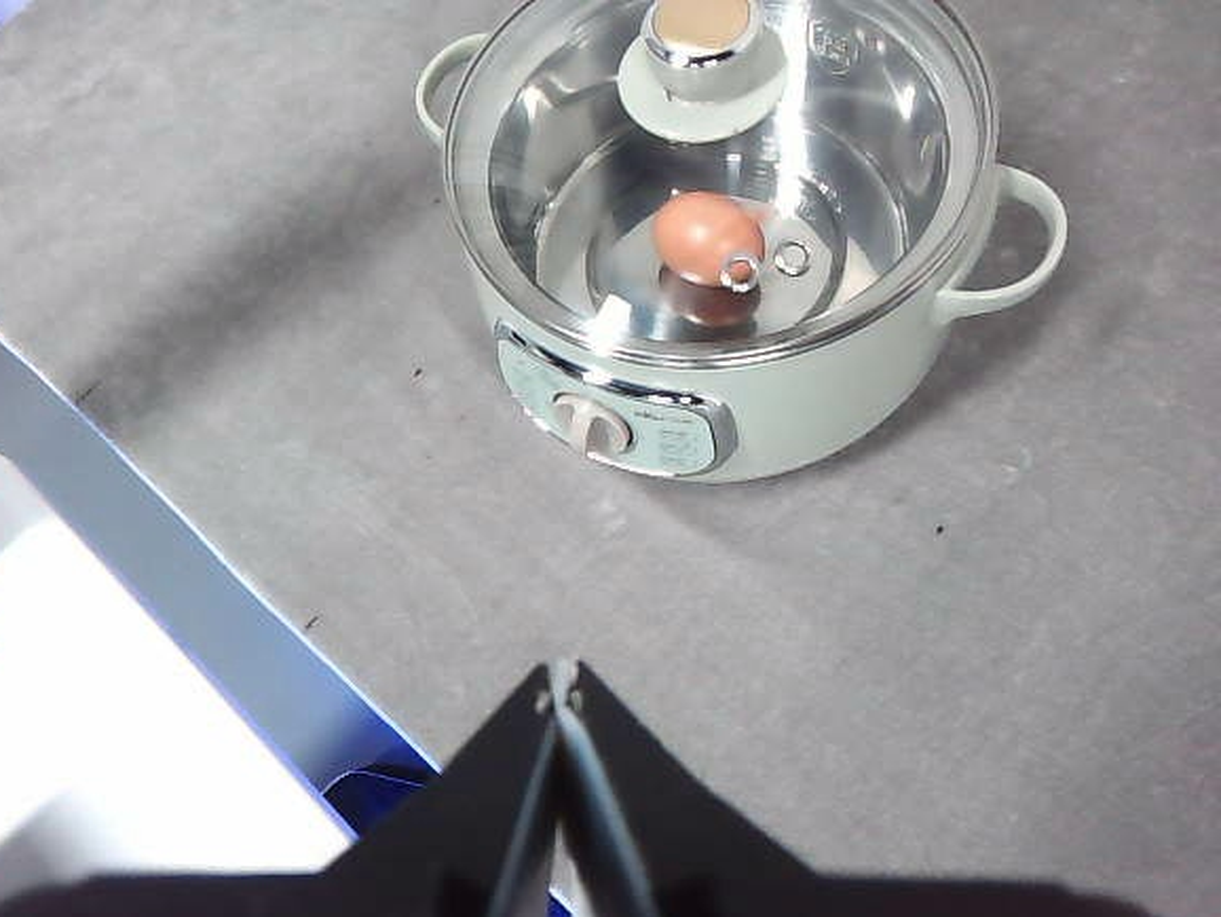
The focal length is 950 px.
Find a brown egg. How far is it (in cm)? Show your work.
Pixel: (702, 227)
Edges: (653, 239), (763, 239)
Span in pixels = 763 - 653 = 110 px
Actual span ≈ 5.5 cm
Depth = focal length · actual span / span in pixels = 950 · 5.5 / 110 = 47.5 cm
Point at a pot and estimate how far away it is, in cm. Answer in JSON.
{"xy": [837, 117], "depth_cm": 47.6}
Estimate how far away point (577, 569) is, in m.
0.501
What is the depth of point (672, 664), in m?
0.474
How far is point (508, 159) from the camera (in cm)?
47.3
